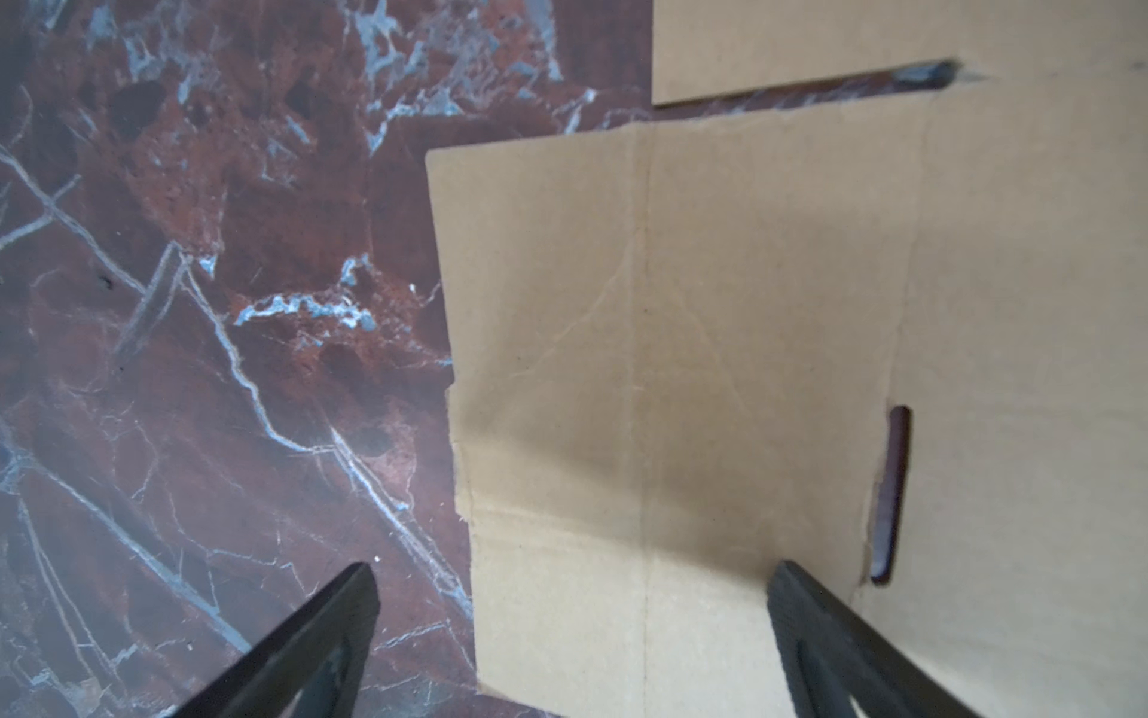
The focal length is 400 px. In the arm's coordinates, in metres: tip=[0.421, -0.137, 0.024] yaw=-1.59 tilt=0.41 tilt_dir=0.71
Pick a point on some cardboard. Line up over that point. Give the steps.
Cardboard: at (715, 285)
Where the gripper would land: (584, 549)
Offset right in the picture: about 0.030 m
Offset up in the picture: about 0.066 m
Picture right, in the arm's axes = (cos(yaw), sin(yaw)) = (cos(-1.59), sin(-1.59)) = (-0.019, -1.000)
Picture up, in the arm's axes = (-sin(yaw), cos(yaw)) = (1.000, -0.019)
Move = offset right * picture right + offset up * picture up = 0.030 * (-0.019, -1.000) + 0.066 * (1.000, -0.019) = (0.065, -0.031) m
Goal = tip + move = (0.421, -0.137) + (0.065, -0.031) = (0.486, -0.168) m
Length of the move = sqrt(0.065^2 + (-0.031)^2) = 0.072 m
Lined up to begin with (within 0.02 m)? 0.072 >= 0.02, so no
